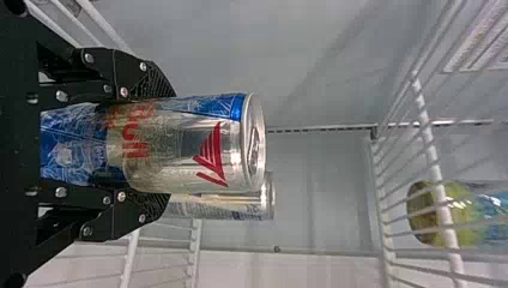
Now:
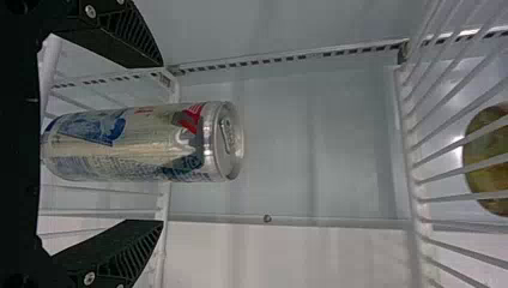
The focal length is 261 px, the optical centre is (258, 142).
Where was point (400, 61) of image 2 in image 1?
[372, 138]
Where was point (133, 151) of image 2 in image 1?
[215, 199]
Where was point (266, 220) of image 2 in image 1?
[276, 250]
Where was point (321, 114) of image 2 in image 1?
[318, 171]
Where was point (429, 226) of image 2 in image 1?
[393, 254]
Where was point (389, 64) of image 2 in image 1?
[367, 137]
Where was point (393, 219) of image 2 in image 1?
[370, 250]
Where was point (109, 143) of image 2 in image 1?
[198, 193]
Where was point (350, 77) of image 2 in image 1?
[338, 145]
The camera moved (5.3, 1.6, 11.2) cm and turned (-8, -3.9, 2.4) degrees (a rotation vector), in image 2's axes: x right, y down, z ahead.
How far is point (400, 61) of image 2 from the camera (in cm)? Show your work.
In image 1: (372, 138)
Lens distortion: small
With the camera's turn undone = (372, 138) rotated by (8, 3.9, -2.4) degrees = (395, 95)
Parallax in y = 95 − 61 = 34 px
Pixels from centre = 95 − 142 = -47 px
Depth = (focal length × move down − pixels from centre × move ahead) ÷ parallax = (261 × 1.6 − (-47) × 11.2) ÷ 34 = (417.6 − (-526.4)) ÷ 34 = 944 ÷ 34 = 27.8 cm
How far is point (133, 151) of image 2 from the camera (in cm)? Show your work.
In image 1: (215, 199)
Lens distortion: small
With the camera's turn undone = (215, 199) rotated by (8, 3.9, -2.4) degrees = (235, 163)
Parallax in x = 235 − 133 = 102 px
Pixels from centre = 235 − 258 = -23 px
Depth = (focal length × move right − pixels from centre × move ahead) ÷ parallax = (261 × 5.3 − (-23) × 11.2) ÷ 102 = (1383.3 − (-257.6)) ÷ 102 = 1640.9 ÷ 102 = 16.1 cm
